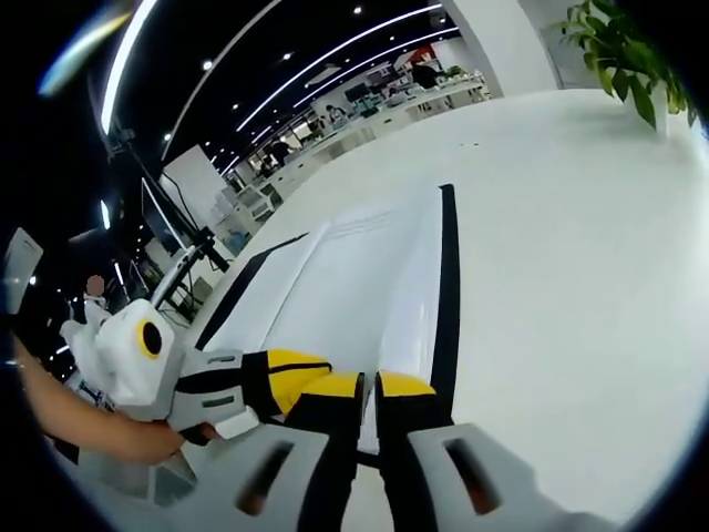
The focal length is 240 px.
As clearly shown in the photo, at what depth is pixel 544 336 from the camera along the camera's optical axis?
10.8 cm

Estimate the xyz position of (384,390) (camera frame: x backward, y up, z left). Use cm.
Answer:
(-8.6, -4.8, -0.9)

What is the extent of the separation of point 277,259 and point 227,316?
0.475 feet

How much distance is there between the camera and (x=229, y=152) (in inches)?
175.75

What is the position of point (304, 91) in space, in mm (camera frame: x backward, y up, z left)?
(-4532, 4582, 1521)

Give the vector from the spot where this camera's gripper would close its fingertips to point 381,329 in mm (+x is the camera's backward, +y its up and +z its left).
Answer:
(-43, 19, -9)

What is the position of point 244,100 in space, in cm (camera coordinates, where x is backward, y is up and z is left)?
(-354.3, 367.9, 257.3)

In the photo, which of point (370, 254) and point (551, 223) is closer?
point (551, 223)

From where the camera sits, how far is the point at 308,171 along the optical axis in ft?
8.077

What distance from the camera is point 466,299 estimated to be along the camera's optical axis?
161 millimetres

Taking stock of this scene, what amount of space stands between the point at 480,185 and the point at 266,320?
32.1cm

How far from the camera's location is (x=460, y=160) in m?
0.341

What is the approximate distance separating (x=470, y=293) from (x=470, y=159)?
0.908 ft

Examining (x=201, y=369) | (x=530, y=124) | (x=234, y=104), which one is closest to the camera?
(x=201, y=369)

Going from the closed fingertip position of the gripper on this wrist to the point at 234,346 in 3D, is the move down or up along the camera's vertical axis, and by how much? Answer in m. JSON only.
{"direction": "down", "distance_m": 0.042}

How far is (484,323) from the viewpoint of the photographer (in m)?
0.141

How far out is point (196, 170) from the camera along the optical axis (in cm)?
341.6

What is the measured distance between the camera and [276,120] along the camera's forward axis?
4685mm

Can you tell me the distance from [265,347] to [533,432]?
0.824 ft

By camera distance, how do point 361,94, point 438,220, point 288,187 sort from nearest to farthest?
point 438,220, point 288,187, point 361,94

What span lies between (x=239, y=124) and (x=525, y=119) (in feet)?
19.857

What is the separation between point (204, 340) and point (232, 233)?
3.989m

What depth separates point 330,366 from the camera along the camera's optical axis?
166 mm

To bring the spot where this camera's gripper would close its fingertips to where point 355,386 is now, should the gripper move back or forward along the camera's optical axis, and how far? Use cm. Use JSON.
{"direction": "back", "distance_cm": 3.5}

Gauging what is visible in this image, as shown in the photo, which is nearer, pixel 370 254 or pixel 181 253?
pixel 370 254

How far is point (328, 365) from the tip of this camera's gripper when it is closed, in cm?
5.1
